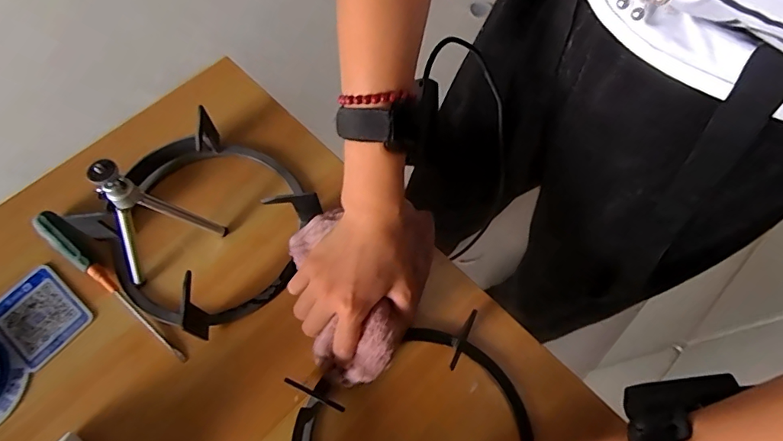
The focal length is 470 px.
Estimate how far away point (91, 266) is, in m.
0.437
